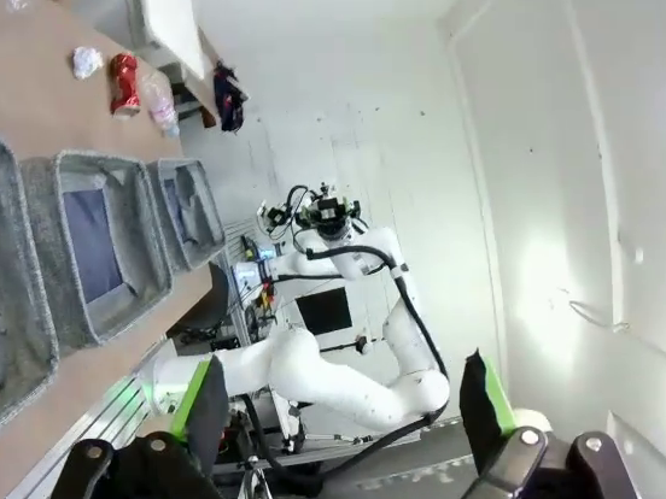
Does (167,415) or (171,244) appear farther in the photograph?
(167,415)

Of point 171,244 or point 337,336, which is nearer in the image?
point 171,244

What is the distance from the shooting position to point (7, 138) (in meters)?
0.401

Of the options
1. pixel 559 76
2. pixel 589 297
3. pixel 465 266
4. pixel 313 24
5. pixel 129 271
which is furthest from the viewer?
pixel 465 266

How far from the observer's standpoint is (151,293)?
66.4 centimetres

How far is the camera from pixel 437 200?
354.0 cm

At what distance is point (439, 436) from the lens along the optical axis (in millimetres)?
3860

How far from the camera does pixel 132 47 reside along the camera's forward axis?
1.272 m

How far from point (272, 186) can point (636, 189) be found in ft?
8.729

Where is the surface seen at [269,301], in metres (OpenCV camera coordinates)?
(-0.354, 0.295, 2.433)

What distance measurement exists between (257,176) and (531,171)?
6.916 feet

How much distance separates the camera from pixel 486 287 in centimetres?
360.8

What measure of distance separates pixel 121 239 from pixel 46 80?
279 millimetres

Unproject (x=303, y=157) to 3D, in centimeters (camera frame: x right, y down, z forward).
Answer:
(-23.7, -74.8, 349.7)

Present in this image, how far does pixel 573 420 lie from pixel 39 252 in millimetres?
3114

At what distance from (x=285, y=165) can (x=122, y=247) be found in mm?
2940

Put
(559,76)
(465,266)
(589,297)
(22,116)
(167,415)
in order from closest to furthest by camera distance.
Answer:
(22,116) < (167,415) < (559,76) < (589,297) < (465,266)

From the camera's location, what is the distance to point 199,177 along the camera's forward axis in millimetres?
996

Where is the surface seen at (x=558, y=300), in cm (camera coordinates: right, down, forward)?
(148.1, 33.3, 261.5)

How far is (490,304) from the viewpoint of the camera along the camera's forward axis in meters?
3.629

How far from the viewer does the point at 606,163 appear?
1.838 m

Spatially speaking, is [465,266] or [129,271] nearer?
[129,271]

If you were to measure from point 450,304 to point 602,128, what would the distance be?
2.131 meters
